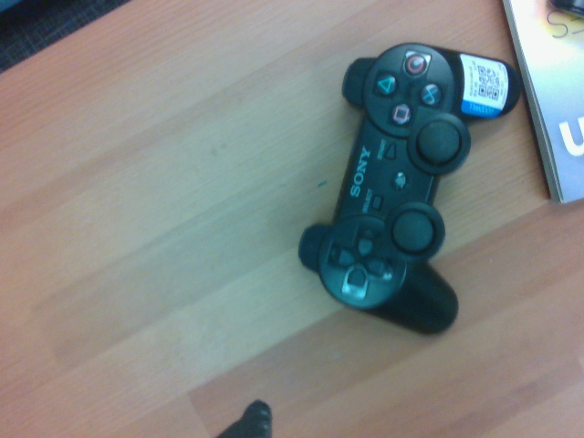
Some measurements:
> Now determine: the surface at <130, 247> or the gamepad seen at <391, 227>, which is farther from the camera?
The surface at <130, 247>
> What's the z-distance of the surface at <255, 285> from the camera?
12.1 inches
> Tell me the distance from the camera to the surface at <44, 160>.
12.2 inches
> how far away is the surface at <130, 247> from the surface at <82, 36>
4.7 inches
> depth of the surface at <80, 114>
12.2 inches
